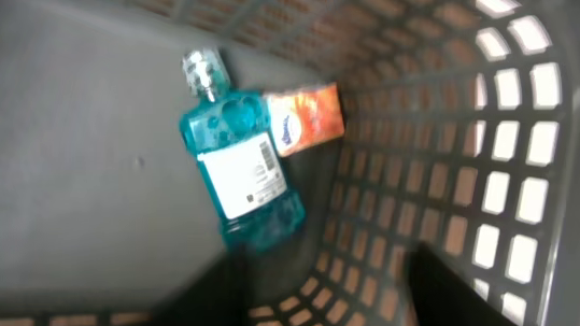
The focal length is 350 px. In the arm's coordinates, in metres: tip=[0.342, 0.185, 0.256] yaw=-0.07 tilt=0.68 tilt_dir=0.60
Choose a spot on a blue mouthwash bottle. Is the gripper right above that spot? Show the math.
Blue mouthwash bottle: pixel (225, 126)
Spot straight below the gripper: (175, 161)
Offset right in the picture ≈ 0.034 m
Offset up in the picture ≈ 0.030 m
Picture right, in the arm's axes = (cos(yaw), sin(yaw)) = (cos(-0.07), sin(-0.07)) = (0.998, -0.070)
Picture up, in the arm's axes = (-sin(yaw), cos(yaw)) = (0.070, 0.998)
Move = offset right × picture right + offset up × picture up = 0.034 × (0.998, -0.070) + 0.030 × (0.070, 0.998) = (0.036, 0.028) m
Target = tip + move = (0.342, 0.185) + (0.036, 0.028) = (0.378, 0.213) m
Length of the move = √(0.036² + 0.028²) = 0.046 m
Lined up (within 0.02 m)? 0.046 ≥ 0.02, so no
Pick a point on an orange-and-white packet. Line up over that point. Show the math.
Orange-and-white packet: pixel (307, 119)
Spot straight below the gripper: (175, 161)
Offset right in the picture ≈ 0.112 m
Offset up in the picture ≈ 0.037 m
Picture right, in the arm's axes = (cos(yaw), sin(yaw)) = (cos(-0.07), sin(-0.07)) = (0.998, -0.070)
Picture up, in the arm's axes = (-sin(yaw), cos(yaw)) = (0.070, 0.998)
Move = offset right × picture right + offset up × picture up = 0.112 × (0.998, -0.070) + 0.037 × (0.070, 0.998) = (0.114, 0.029) m
Target = tip + move = (0.342, 0.185) + (0.114, 0.029) = (0.456, 0.214) m
Length of the move = √(0.114² + 0.029²) = 0.118 m
Lined up before moving (within 0.02 m)? 0.118 ≥ 0.02, so no
